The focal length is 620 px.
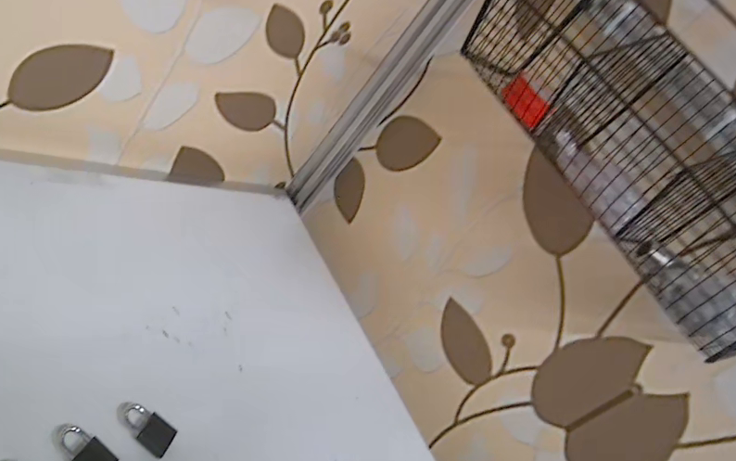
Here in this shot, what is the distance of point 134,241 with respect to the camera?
0.661m

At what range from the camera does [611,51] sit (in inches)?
29.35

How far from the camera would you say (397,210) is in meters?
0.927

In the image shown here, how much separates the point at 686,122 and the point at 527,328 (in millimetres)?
246

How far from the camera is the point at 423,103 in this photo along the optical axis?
3.014ft

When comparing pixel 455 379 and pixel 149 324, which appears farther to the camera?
pixel 455 379

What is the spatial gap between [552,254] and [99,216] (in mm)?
521

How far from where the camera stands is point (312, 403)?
2.258 feet

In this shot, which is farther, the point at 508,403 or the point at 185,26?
the point at 508,403

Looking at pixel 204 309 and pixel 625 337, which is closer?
pixel 204 309

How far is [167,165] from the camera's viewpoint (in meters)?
0.811

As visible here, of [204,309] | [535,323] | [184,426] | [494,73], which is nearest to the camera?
[184,426]

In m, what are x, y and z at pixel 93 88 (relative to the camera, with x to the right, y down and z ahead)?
(-0.300, -0.147, 0.663)

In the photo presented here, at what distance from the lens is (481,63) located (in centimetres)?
72.8

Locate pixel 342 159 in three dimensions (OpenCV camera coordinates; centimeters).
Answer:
(-4.7, -9.4, 97.7)

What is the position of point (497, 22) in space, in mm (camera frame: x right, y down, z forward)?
(136, -218, 849)

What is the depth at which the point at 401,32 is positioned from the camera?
902 millimetres

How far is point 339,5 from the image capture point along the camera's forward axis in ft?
2.630

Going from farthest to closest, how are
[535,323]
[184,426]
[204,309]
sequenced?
1. [535,323]
2. [204,309]
3. [184,426]

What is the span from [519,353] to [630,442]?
0.478 ft

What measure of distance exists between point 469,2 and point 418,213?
0.243 meters

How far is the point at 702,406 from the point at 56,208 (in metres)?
0.682

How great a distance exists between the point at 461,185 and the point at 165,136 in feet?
1.256
